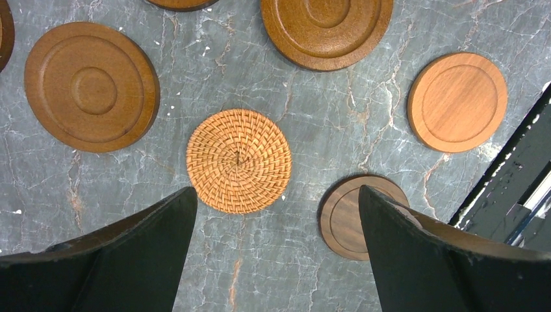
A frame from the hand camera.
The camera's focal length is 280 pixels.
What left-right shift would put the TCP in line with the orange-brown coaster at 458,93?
right by 16.4 cm
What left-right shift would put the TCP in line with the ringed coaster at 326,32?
right by 4.2 cm
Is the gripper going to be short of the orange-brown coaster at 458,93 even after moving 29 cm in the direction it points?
no
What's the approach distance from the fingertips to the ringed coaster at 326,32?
14.9 cm
